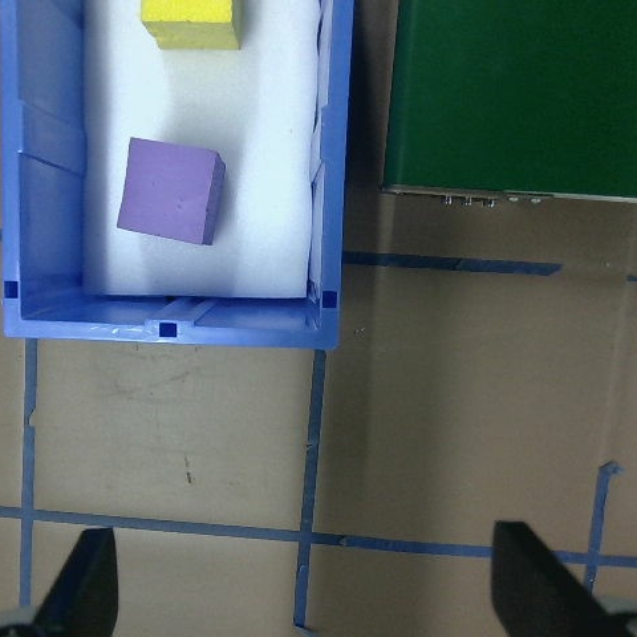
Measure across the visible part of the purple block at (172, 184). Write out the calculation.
True size: about 6.0 cm
Edge pixels: (164, 238), (179, 145)
Apparent size = sqrt((179 - 164)^2 + (238 - 145)^2) = 94 px
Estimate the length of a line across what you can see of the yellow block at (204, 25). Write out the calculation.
True size: about 6.0 cm
Edge pixels: (143, 25), (238, 25)
Apparent size = 238 - 143 = 95 px
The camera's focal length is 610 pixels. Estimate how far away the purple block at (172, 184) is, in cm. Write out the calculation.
Depth = focal length * true size / apparent size = 610 * 6.0 / 94 = 38.9 cm
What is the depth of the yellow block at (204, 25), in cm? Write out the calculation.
Depth = focal length * true size / apparent size = 610 * 6.0 / 95 = 38.5 cm
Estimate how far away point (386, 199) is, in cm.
48.0
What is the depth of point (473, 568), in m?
0.511
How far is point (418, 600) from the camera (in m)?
0.517
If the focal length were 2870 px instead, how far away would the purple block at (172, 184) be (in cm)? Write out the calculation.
Depth = focal length * true size / apparent size = 2870 * 6.0 / 94 = 183.2 cm
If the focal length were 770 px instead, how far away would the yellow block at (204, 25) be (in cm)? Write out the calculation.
Depth = focal length * true size / apparent size = 770 * 6.0 / 95 = 48.6 cm
